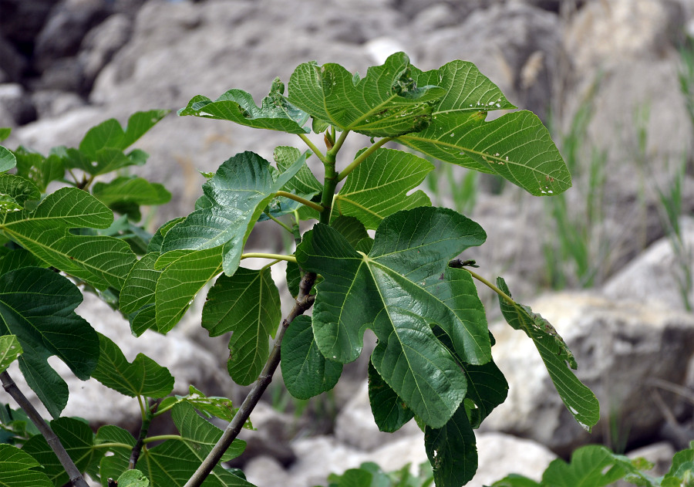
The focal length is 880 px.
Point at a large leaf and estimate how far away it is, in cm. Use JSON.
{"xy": [402, 304], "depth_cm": 77.7}
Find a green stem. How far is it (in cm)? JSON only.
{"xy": [328, 187], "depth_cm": 81.0}
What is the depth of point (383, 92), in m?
0.748
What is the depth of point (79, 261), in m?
0.862
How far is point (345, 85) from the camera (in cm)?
75.2
